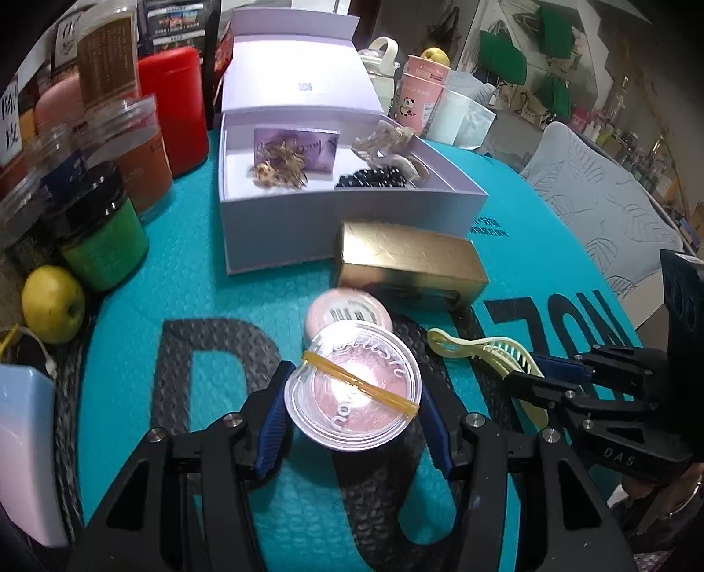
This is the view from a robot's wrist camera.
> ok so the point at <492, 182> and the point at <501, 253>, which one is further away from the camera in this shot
The point at <492, 182>
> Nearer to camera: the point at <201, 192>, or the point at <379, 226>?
The point at <379, 226>
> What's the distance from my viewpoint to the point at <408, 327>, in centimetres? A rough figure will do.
18 centimetres
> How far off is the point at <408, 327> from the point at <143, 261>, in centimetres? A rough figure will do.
21 centimetres
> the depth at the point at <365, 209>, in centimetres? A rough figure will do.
18 centimetres
